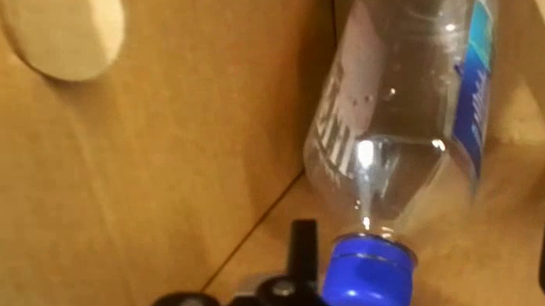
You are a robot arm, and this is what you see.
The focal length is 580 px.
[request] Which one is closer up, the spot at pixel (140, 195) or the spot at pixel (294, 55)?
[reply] spot at pixel (140, 195)
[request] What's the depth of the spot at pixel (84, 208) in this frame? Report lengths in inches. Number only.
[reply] 6.3
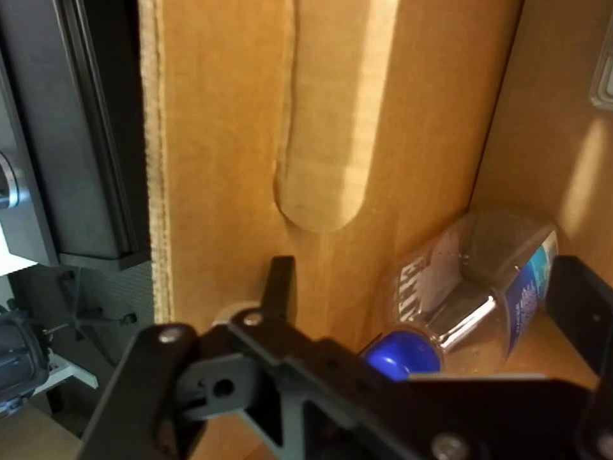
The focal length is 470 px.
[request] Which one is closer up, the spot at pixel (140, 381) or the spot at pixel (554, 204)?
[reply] spot at pixel (140, 381)
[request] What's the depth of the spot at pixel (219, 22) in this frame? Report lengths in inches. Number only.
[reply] 4.5
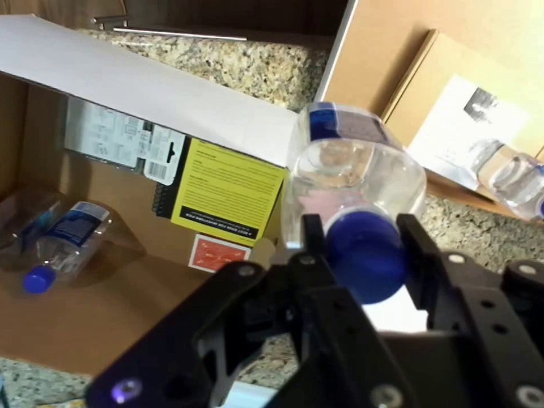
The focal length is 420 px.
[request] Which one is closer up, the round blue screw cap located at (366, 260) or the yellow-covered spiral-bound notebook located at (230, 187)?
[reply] round blue screw cap
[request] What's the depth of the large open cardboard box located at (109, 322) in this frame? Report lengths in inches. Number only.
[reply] 21.9
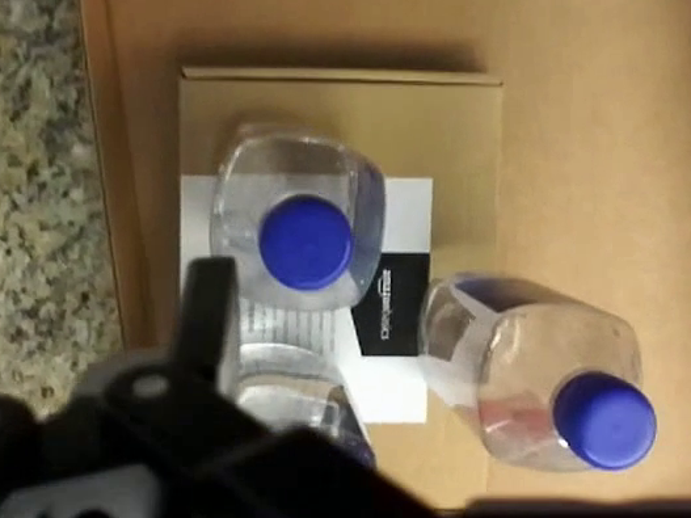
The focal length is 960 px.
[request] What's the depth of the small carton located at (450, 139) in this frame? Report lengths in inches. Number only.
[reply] 19.1
